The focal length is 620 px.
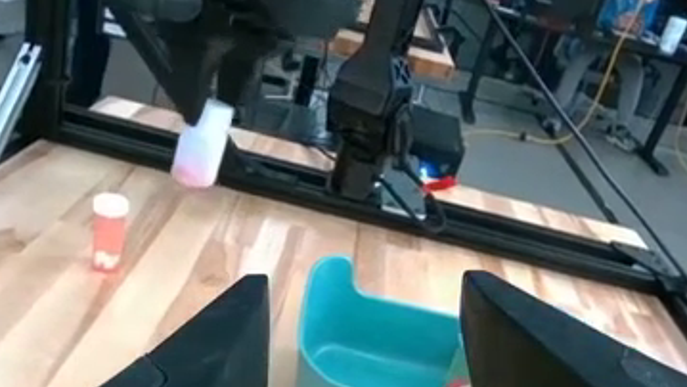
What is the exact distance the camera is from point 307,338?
442mm

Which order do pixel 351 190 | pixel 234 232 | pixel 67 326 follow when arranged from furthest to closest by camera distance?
pixel 351 190, pixel 234 232, pixel 67 326

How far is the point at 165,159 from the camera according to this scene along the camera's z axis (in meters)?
0.690

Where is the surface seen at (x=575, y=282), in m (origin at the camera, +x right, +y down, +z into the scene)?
(0.248, 0.096, 0.676)

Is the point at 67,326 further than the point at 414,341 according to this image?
No

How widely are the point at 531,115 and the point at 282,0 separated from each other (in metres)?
4.213

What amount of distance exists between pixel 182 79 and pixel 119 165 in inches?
11.75

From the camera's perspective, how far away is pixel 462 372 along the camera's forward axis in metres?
0.464

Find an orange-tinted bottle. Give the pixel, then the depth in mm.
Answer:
(108, 230), 492 mm

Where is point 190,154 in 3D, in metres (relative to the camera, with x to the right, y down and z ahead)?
(-0.112, -0.028, 0.449)

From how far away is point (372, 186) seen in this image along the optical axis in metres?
0.692

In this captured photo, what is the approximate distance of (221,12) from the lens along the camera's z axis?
1.319 ft

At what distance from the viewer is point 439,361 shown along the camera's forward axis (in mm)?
482

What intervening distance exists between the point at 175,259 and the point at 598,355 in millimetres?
501

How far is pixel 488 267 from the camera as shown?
665 millimetres

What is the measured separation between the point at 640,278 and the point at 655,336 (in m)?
0.091

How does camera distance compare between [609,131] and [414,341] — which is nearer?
[414,341]

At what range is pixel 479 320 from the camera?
0.106m
